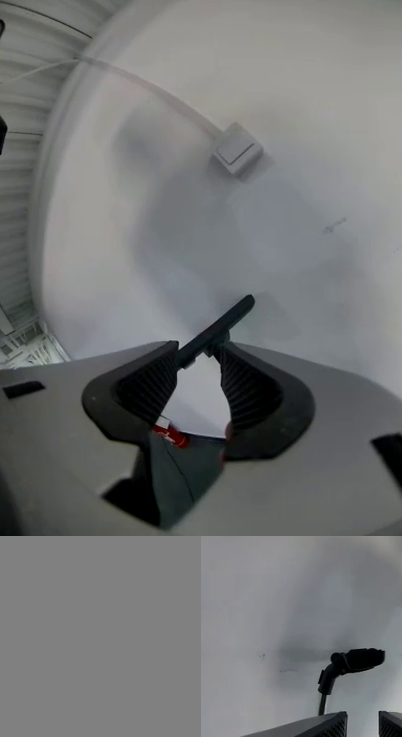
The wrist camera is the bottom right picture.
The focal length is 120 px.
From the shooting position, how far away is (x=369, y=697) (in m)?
0.435

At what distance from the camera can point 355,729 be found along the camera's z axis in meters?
0.457

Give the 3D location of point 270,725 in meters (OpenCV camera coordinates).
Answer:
(-0.133, 0.296, 0.398)

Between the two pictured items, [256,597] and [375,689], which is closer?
[256,597]

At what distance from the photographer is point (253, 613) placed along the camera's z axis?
1.135 feet

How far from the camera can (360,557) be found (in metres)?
0.343

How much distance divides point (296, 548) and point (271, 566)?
84mm

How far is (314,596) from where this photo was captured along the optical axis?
1.161 ft

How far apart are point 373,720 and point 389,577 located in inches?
27.43

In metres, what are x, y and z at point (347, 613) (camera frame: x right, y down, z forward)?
(0.138, -0.075, 0.369)

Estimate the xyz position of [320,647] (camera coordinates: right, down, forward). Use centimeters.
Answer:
(5.5, 3.4, 37.8)

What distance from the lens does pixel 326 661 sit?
0.385 m

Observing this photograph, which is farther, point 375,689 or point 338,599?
point 375,689

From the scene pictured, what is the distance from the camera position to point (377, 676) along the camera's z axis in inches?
16.62

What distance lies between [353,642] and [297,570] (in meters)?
0.277

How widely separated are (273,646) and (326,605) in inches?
7.36

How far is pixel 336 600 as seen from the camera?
360mm

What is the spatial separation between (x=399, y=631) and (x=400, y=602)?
0.425 ft

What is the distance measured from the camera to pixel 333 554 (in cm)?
33.8

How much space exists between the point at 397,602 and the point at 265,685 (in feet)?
1.844
